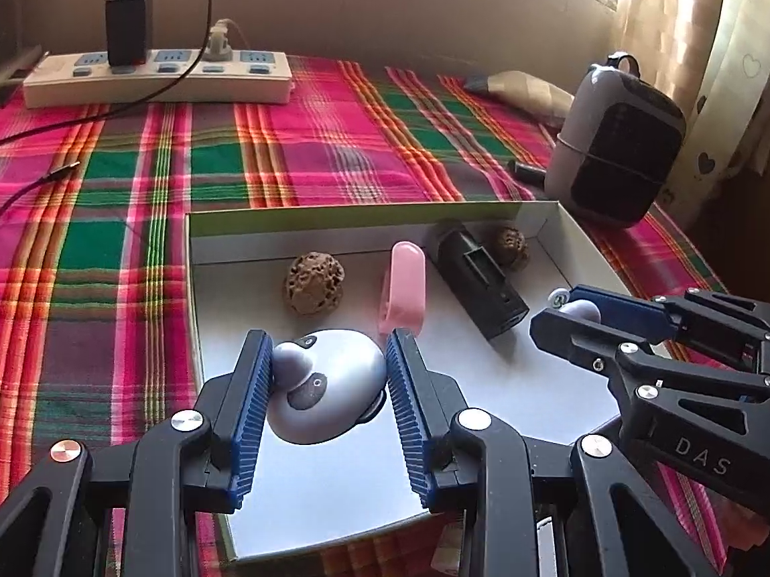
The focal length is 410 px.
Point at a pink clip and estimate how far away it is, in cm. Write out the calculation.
Position in the image: (403, 281)
Opposite edges: (382, 287), (425, 290)
Size in the image = √((425 - 382)² + (290 - 287)²) = 43 px
Physical size ≈ 2.0 cm
Depth = focal length × physical size / size in the image = 410 × 2.0 / 43 = 19.1 cm
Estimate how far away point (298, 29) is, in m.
0.499
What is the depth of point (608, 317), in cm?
15.7
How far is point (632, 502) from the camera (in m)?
0.046
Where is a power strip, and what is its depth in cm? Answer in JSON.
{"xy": [84, 78], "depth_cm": 29.8}
